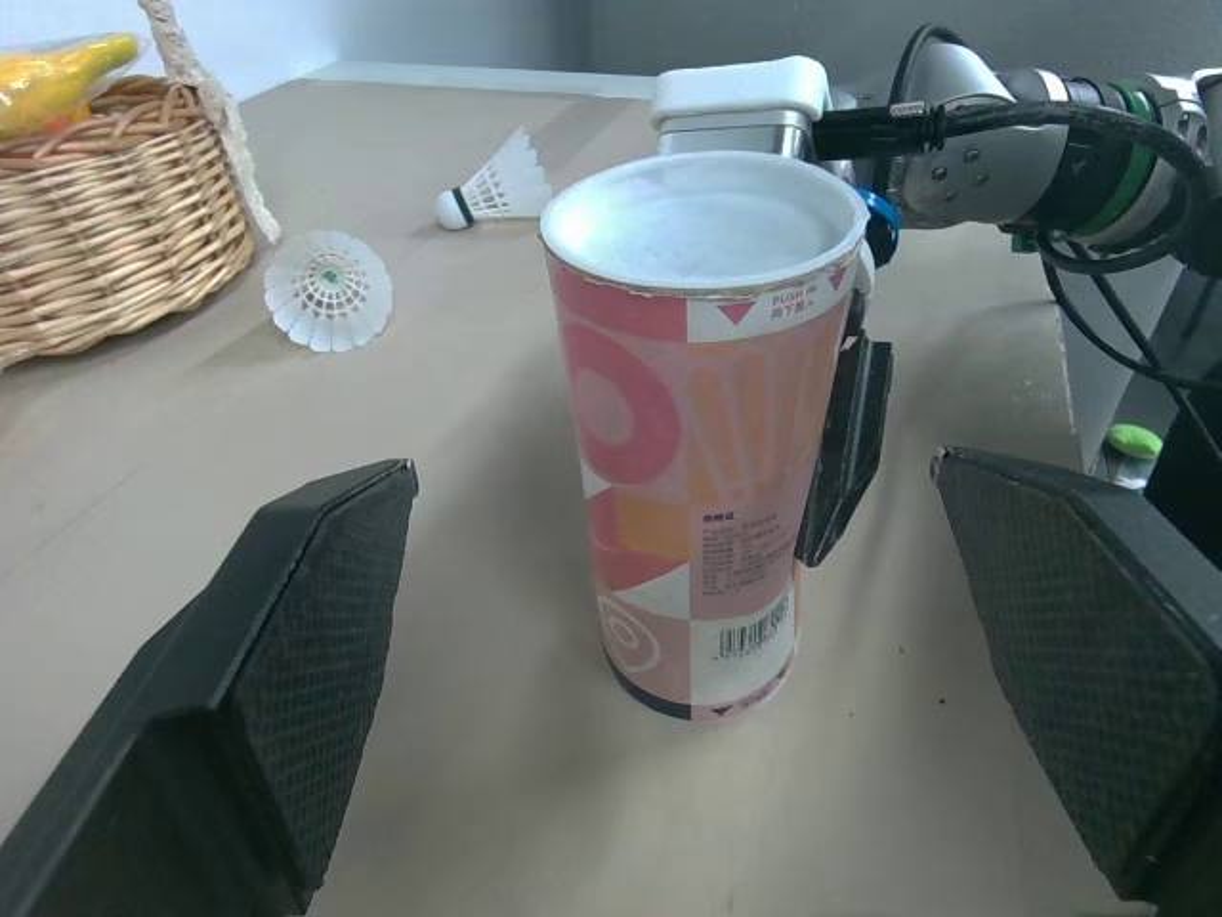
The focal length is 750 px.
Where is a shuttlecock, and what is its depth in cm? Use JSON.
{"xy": [506, 190], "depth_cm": 46.9}
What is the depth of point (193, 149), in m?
0.386
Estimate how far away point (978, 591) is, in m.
0.094
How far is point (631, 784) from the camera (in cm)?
20.6
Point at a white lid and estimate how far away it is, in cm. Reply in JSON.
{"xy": [722, 220], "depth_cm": 16.3}
